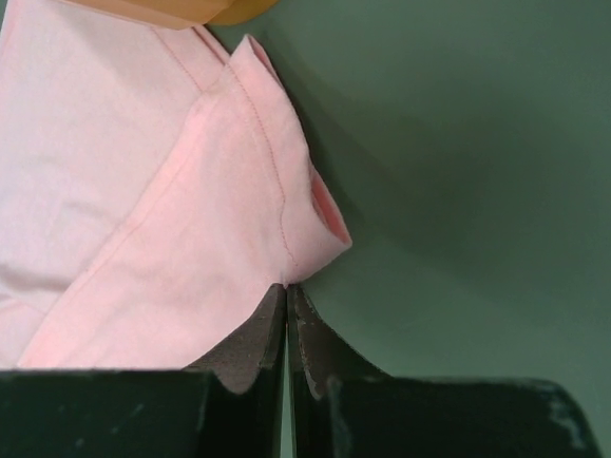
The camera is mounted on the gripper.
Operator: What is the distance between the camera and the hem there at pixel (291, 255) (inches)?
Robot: about 6.8 inches
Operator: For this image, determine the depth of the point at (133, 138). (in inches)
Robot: about 9.7 inches
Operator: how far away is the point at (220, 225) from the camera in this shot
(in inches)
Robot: about 8.1 inches
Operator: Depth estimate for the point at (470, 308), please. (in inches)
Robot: about 6.1 inches
